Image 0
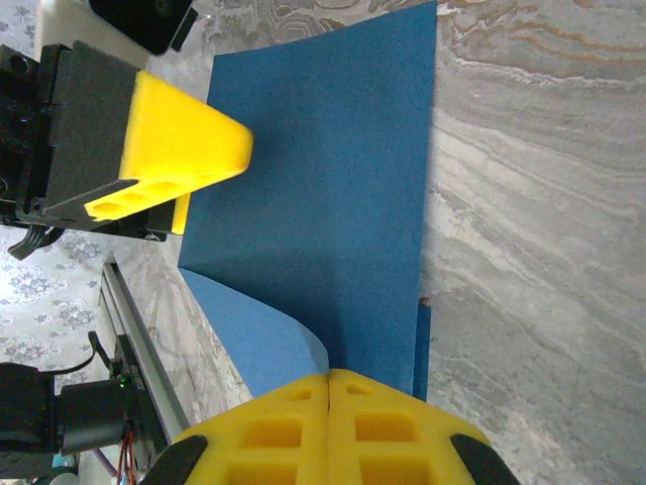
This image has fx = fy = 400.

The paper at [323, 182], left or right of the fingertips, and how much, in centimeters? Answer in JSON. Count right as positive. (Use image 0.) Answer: {"right_cm": -0.1}
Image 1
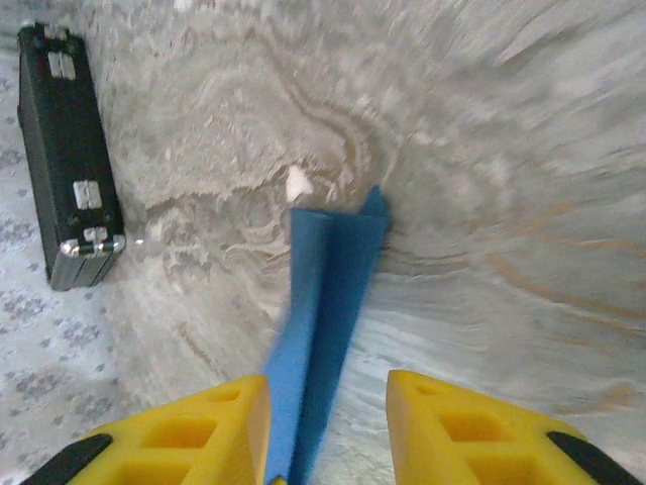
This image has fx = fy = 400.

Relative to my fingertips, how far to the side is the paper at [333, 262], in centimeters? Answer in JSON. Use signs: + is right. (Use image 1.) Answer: {"right_cm": 0.3}
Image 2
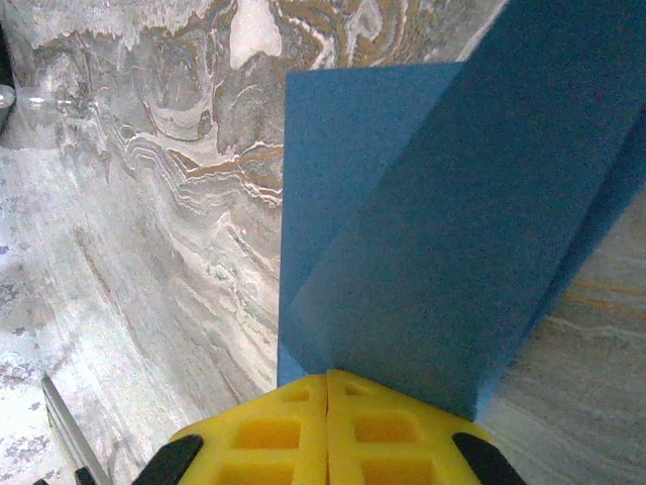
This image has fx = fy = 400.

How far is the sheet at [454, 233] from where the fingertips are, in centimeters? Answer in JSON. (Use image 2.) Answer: {"value_cm": 5.1}
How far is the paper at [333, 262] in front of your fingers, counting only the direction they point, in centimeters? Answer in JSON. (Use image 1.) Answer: {"value_cm": 9.0}
